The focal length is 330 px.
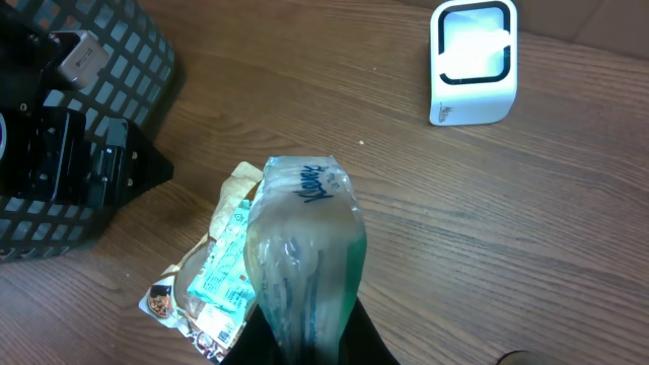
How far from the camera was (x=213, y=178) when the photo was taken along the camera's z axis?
466 millimetres

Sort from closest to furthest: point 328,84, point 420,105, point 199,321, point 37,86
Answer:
1. point 37,86
2. point 199,321
3. point 420,105
4. point 328,84

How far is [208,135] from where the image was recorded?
1.599 ft

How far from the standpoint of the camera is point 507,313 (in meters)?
0.349

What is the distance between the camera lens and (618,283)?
33.4 centimetres

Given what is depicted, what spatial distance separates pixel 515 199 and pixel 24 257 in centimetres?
57.9

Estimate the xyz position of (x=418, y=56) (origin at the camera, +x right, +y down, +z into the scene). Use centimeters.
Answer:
(13.2, -17.0, 44.7)

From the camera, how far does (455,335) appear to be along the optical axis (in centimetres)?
35.5

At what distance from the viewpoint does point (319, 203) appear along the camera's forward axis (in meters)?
0.073

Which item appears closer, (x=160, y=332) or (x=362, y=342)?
(x=362, y=342)

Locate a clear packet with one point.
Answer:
[303,252]

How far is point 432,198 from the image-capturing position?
39.5 cm

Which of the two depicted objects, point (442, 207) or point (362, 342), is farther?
point (442, 207)

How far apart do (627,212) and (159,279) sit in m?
0.565

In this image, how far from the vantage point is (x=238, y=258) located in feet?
1.246

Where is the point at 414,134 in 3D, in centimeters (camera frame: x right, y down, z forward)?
(11.8, -6.0, 42.0)

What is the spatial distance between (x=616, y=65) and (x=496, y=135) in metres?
0.160

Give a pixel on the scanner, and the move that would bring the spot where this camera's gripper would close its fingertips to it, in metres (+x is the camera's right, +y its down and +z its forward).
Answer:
[472, 61], offset (0.164, -0.165, 0.261)

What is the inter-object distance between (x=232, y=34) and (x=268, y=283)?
1.774 ft
